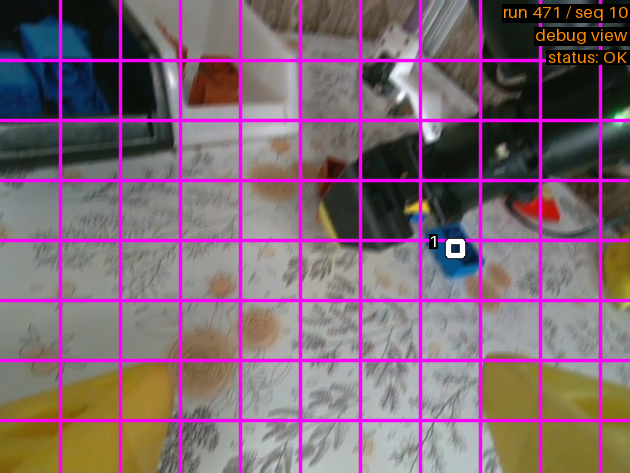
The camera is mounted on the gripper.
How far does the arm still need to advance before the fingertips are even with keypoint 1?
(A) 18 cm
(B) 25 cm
B

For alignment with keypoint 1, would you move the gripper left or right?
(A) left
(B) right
B

